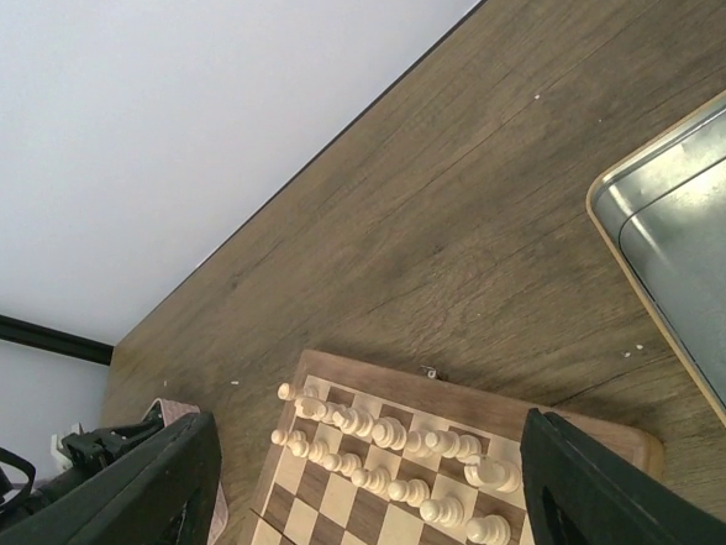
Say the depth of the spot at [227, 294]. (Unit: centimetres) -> 64.6cm
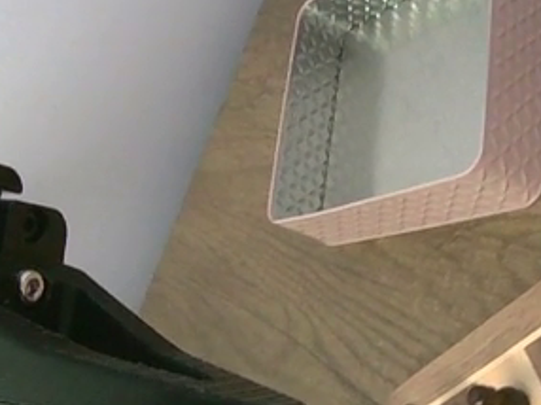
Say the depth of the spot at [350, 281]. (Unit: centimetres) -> 48.0cm
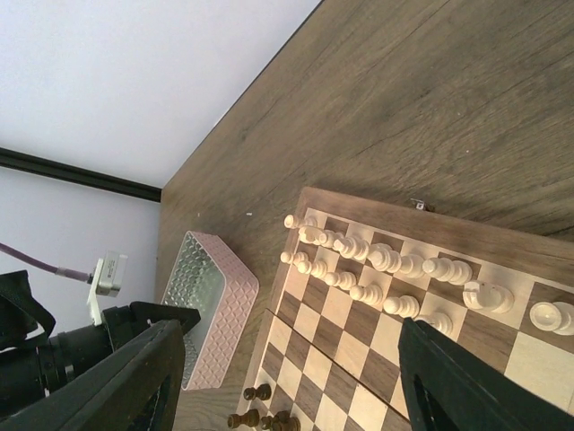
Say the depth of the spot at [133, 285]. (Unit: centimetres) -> 81.5cm
